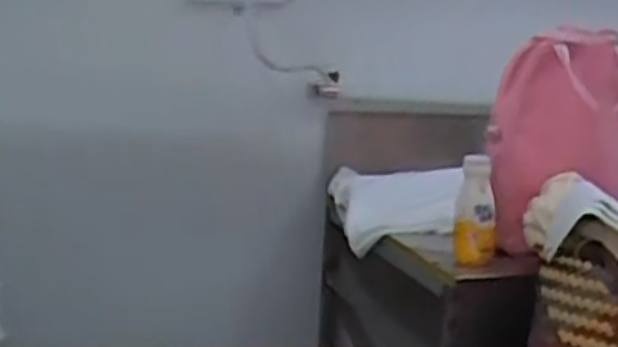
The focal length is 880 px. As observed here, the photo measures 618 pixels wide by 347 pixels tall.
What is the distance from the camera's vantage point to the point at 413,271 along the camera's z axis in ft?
4.537

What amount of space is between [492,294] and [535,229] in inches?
4.44

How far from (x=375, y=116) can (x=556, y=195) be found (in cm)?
72.4

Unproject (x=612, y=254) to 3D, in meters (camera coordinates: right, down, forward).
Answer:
(0.371, 0.099, 1.063)

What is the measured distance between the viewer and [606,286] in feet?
3.520

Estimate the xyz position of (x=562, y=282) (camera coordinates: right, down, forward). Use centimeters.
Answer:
(31.9, 13.7, 109.8)

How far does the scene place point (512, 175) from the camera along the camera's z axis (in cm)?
133.4

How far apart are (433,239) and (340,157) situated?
0.495 meters

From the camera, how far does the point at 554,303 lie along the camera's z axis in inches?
43.37

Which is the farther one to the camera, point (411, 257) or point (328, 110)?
point (328, 110)

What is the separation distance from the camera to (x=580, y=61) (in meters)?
1.399

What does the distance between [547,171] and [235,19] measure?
76.9 centimetres

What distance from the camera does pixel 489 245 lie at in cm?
131.7

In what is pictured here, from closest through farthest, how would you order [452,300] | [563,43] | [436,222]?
[452,300], [563,43], [436,222]

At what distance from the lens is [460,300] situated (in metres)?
1.253

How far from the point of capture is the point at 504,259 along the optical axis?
1344mm

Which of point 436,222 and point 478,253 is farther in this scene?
point 436,222

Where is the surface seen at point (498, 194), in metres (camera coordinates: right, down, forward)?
(0.285, 0.031, 1.319)

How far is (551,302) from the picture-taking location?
110.5 cm

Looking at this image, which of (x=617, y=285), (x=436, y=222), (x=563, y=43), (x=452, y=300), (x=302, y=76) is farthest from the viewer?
(x=302, y=76)

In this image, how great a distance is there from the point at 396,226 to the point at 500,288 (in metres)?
0.307

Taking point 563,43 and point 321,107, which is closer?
point 563,43

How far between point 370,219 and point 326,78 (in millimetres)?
465
